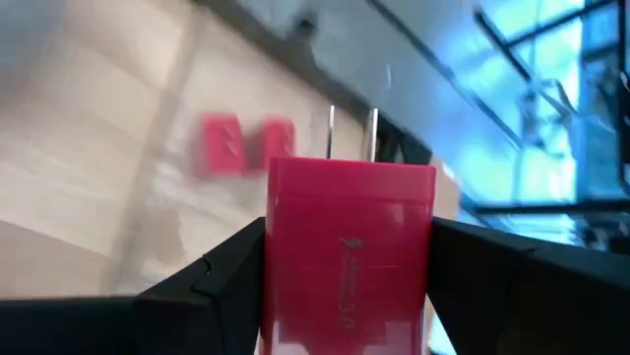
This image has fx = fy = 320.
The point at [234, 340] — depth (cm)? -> Roughly 6.9 cm.
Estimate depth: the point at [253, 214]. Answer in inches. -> The point at [253, 214] sits about 12.4 in away.
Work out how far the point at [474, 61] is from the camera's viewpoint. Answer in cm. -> It's 222.5 cm away.
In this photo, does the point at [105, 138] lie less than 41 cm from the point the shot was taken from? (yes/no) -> Yes.
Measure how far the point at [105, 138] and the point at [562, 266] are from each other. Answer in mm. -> About 296 mm, straight-line.
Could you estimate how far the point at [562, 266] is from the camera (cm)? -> 5.1 cm, roughly.
